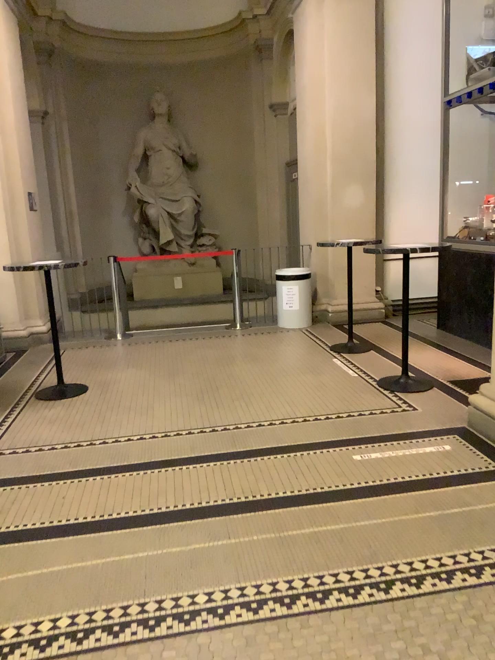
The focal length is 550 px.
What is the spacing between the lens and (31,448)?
3.49 metres

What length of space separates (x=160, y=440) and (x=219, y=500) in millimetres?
913

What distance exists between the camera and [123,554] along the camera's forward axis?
2354 millimetres

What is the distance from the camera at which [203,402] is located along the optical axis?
4207 millimetres

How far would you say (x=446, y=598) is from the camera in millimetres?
1980

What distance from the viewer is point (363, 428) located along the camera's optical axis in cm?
358

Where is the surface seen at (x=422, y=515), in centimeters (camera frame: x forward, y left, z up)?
(253, -82, -89)

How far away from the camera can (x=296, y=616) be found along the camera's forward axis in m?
1.94

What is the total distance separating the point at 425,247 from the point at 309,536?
2.60m

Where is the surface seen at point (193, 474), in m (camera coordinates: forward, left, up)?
(3.05, 0.30, -0.85)

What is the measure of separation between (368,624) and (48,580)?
1.25 m

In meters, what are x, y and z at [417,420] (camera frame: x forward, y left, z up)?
(3.65, -1.14, -0.65)

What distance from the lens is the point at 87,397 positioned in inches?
175

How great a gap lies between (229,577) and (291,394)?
87.5 inches

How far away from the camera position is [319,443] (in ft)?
11.1

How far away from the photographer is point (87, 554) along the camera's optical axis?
237 centimetres

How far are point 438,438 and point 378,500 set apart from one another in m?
0.87
